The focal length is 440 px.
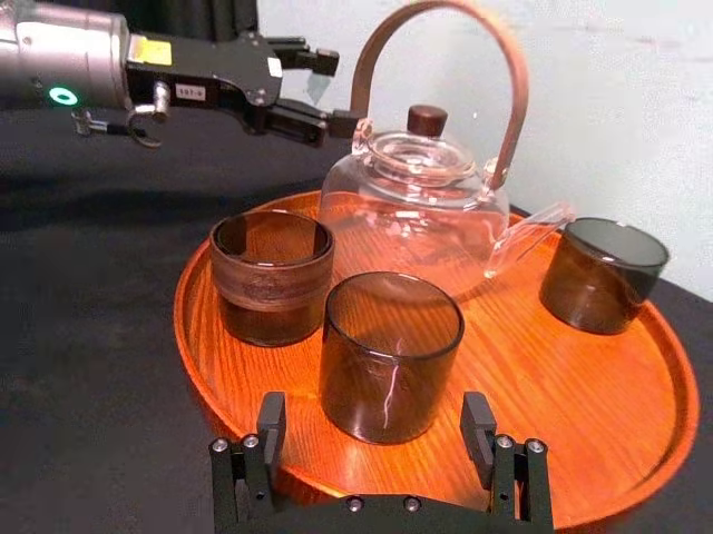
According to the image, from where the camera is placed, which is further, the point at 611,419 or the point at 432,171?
the point at 432,171

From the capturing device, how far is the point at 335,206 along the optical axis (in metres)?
0.306

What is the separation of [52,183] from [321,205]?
0.295m

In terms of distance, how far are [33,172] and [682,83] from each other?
60.4 centimetres

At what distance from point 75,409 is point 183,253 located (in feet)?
0.506

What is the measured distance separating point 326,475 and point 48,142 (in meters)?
0.539

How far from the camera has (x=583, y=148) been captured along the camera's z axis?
0.430 meters

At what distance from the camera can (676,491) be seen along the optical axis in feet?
0.701

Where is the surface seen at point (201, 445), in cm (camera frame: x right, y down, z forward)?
(-7.5, 8.2, 20.9)

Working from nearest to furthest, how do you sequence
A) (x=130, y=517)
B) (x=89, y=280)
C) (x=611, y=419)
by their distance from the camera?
(x=130, y=517), (x=611, y=419), (x=89, y=280)

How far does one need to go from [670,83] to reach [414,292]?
0.309 metres

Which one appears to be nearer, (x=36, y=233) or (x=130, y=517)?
(x=130, y=517)

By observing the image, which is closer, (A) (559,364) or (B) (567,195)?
(A) (559,364)

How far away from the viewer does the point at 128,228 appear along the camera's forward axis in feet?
1.215

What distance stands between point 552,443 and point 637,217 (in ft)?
0.918

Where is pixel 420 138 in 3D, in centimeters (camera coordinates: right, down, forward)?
(4.3, -9.4, 30.3)

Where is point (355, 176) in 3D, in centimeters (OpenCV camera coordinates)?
(-0.2, -6.8, 30.5)

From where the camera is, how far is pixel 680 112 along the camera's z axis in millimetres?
359

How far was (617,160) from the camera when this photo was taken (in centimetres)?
40.7

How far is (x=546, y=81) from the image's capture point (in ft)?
1.452

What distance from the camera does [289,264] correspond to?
9.00 inches

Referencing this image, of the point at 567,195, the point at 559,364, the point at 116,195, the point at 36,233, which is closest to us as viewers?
the point at 559,364

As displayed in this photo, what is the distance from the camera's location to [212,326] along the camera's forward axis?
27.1cm
